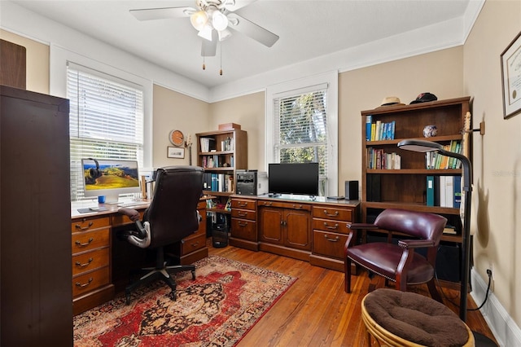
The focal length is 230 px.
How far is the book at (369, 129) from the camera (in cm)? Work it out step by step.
Opposite edges: (369, 115), (368, 141)
Real size ≈ 30.2 cm
Size in the image = √((369 - 368)² + (141 - 115)²) = 26 px
Distance = focal length · real size / size in the image = 230 · 30.2 / 26 = 267.2 cm
